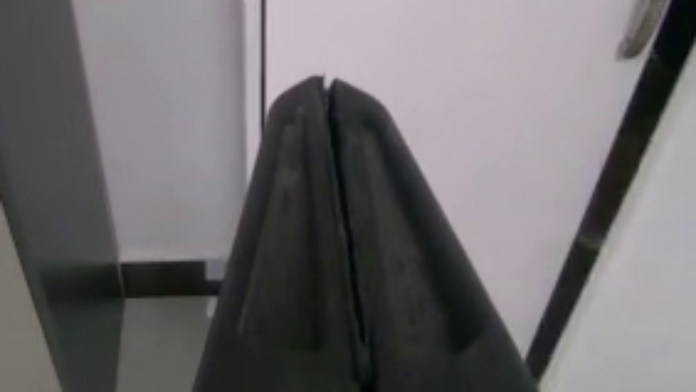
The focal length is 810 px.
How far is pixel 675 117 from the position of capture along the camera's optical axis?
56.7cm

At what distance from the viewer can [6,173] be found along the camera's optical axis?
564 mm

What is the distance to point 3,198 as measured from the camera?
22.75 inches

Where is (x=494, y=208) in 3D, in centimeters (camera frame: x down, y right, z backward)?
(0.8, 11.0, -63.7)

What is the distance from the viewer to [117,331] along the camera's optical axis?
1031mm

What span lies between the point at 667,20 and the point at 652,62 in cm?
3.2

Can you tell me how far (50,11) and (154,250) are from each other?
0.43 m

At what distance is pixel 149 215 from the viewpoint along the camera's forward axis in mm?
1004

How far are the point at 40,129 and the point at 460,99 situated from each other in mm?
348

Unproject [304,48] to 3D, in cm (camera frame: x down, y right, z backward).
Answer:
(-9.4, -2.8, -50.6)

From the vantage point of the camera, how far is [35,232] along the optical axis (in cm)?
63.8

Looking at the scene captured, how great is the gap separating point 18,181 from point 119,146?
332mm

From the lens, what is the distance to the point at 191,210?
3.298ft

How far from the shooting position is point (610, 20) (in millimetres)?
517

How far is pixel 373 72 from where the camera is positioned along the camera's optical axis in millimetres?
526

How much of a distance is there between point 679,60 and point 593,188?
4.76 inches

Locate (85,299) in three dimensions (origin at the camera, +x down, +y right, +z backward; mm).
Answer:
(110, -280, -841)
